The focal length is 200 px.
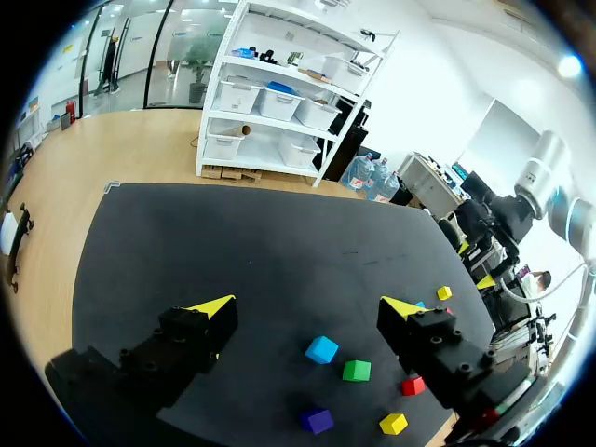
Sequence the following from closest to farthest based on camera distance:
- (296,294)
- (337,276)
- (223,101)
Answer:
(296,294)
(337,276)
(223,101)

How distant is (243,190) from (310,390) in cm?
40.0

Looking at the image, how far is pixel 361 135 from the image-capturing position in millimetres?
1741

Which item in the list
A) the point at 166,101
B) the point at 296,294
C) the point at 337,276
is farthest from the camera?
the point at 166,101

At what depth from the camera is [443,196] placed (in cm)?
247.5

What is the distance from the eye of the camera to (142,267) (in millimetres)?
211

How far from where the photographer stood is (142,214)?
260 mm

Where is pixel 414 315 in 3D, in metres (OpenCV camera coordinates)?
(0.047, 0.038, 0.070)

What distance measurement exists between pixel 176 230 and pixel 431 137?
10.187ft

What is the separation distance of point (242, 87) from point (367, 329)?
1406 mm

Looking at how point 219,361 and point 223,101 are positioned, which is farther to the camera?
point 223,101

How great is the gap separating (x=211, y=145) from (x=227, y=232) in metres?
1.270

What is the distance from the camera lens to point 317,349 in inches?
8.85

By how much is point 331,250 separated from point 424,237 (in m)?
0.445

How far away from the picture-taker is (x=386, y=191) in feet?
6.525

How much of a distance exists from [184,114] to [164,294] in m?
2.899

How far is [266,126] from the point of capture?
1673 mm

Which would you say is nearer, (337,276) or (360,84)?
(337,276)

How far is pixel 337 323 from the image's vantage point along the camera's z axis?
11.56 inches

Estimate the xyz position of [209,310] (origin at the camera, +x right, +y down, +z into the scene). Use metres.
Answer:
(-0.046, 0.039, 0.079)

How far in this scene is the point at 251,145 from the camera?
161.7 cm

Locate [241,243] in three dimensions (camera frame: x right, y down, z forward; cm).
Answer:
(-11.2, 2.7, 32.4)

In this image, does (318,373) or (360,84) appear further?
(360,84)
